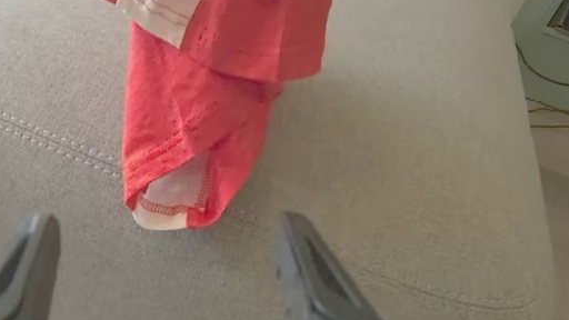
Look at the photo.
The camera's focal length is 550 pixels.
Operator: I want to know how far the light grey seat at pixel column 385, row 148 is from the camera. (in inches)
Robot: 15.0 inches
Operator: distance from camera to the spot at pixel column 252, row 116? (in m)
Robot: 0.292 metres
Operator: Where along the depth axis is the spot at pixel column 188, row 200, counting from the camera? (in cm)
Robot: 30.2 centimetres
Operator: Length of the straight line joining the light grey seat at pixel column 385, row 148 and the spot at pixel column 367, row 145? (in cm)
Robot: 1.2 centimetres
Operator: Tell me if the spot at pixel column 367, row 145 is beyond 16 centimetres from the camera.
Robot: yes
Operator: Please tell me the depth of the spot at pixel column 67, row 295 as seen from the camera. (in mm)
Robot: 360 millimetres
